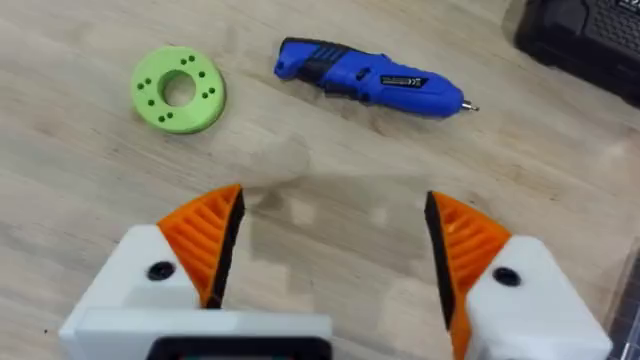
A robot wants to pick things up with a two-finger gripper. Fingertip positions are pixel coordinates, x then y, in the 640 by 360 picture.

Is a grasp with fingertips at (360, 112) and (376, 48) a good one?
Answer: Yes

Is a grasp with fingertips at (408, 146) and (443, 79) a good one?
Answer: No

